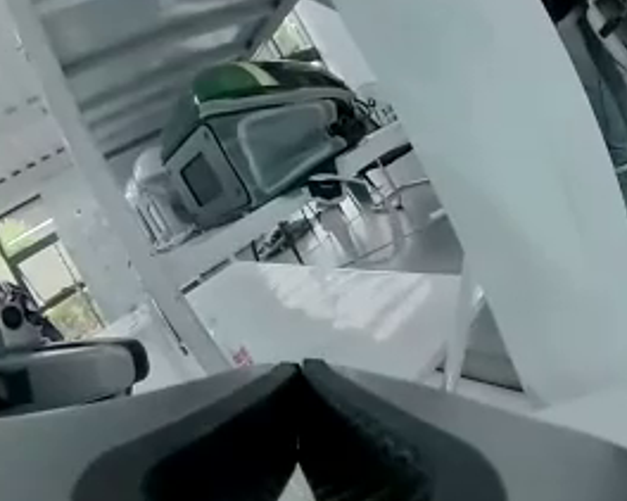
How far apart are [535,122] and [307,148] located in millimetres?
346

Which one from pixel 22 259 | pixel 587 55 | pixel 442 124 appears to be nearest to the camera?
pixel 442 124

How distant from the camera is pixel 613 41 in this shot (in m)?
1.115

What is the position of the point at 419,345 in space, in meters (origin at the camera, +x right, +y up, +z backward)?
(0.221, -0.204, -0.747)

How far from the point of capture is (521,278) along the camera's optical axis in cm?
56.4

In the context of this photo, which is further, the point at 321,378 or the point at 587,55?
the point at 587,55

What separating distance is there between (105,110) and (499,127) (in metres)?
0.950

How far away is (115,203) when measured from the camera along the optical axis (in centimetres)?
38.5

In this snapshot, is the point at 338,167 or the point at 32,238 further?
the point at 32,238

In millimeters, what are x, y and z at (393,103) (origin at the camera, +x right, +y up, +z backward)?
(132, 239, -546)

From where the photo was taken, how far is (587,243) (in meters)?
0.467

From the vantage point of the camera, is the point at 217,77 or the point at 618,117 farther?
the point at 618,117

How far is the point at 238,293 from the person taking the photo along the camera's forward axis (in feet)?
5.779

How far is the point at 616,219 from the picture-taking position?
52.5cm

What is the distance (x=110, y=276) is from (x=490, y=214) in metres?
4.810

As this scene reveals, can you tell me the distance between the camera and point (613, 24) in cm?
107.0

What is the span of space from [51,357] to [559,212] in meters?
0.575

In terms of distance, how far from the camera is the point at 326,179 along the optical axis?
0.518 m

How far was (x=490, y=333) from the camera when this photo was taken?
1.071 meters

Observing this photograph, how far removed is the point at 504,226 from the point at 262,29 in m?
0.796

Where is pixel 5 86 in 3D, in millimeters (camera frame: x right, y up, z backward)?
(-2724, 1332, -2338)

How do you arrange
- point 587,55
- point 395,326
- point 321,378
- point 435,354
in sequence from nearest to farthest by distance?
point 321,378, point 435,354, point 395,326, point 587,55

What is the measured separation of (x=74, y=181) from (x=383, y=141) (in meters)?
4.830
